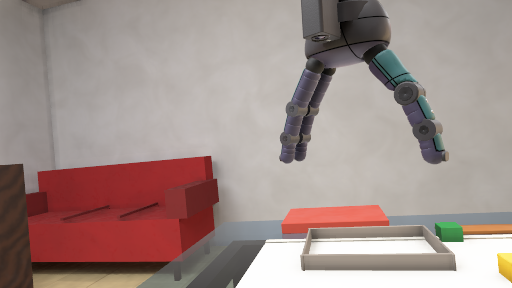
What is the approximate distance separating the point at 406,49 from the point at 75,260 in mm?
3323

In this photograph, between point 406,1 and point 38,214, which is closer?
point 406,1

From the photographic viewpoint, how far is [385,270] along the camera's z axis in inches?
18.69

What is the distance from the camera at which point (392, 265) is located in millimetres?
472

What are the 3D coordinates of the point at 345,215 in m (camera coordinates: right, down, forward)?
(0.218, 0.174, 0.768)

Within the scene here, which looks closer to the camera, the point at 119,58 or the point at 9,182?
the point at 9,182

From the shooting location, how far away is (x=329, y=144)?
292.6 centimetres

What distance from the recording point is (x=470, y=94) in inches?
104.15

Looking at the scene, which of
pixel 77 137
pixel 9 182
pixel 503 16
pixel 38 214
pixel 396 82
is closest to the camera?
pixel 396 82

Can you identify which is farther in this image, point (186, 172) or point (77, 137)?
point (77, 137)

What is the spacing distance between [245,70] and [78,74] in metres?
1.970

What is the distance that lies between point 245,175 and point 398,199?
1.414 m

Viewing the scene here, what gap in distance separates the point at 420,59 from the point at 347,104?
2.334 feet

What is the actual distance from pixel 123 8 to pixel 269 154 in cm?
225.7

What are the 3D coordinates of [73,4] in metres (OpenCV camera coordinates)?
(-2.075, -1.586, 3.592)

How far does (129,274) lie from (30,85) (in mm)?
2383

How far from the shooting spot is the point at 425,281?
1.406 feet

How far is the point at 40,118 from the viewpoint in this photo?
11.626 feet

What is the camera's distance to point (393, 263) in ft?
1.549

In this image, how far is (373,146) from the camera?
2.834 meters

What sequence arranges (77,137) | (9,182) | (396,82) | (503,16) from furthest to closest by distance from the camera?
1. (77,137)
2. (503,16)
3. (9,182)
4. (396,82)

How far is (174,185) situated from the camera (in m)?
3.002

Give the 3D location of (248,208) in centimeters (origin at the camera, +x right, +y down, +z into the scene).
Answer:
(-7.4, 63.7, 312.0)
